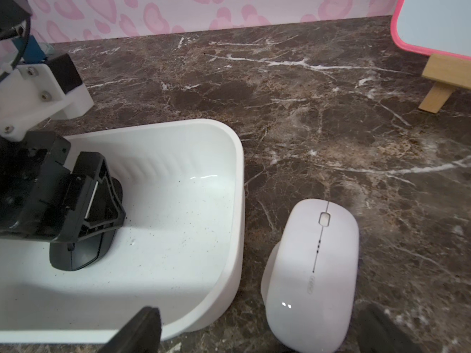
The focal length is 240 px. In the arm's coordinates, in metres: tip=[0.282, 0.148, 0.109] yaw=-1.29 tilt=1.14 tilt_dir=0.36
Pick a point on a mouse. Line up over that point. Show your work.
Mouse: pixel (308, 283)
Spot straight below the gripper: (279, 350)
Error right in the image ≈ 0.025 m
Error up in the image ≈ 0.032 m
Image right, in the arm's axes = (cos(yaw), sin(yaw)) = (cos(-1.29), sin(-1.29)) = (0.277, -0.961)
Image up, in the arm's axes = (-sin(yaw), cos(yaw)) = (0.961, 0.277)
Move = error right × image right + error up × image up = 0.025 × (0.277, -0.961) + 0.032 × (0.961, 0.277) = (0.038, -0.015) m
Goal = tip + move = (0.282, 0.148) + (0.038, -0.015) = (0.320, 0.133) m
Length of the move = √(0.038² + (-0.015)²) = 0.041 m
Lined up before the move (within 0.02 m)? 0.041 ≥ 0.02, so no
